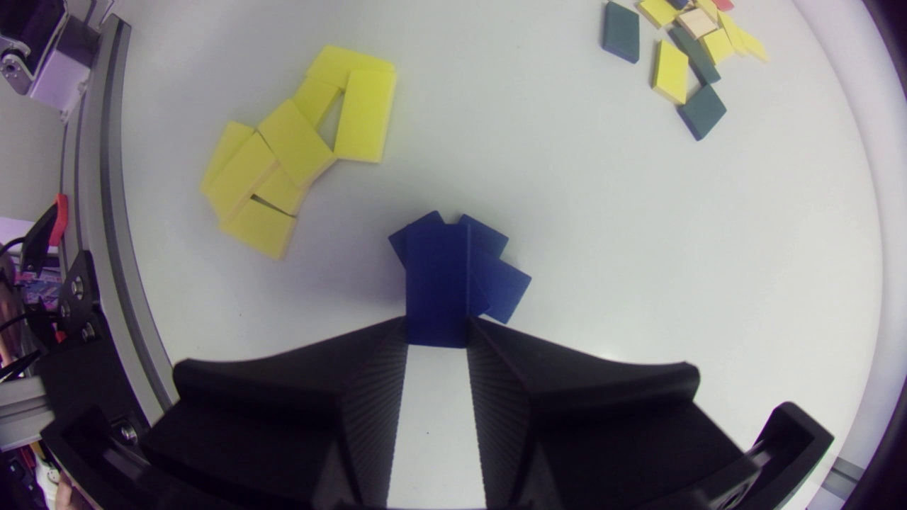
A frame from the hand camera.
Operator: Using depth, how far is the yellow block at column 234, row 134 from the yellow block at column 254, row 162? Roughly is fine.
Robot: 3 centimeters
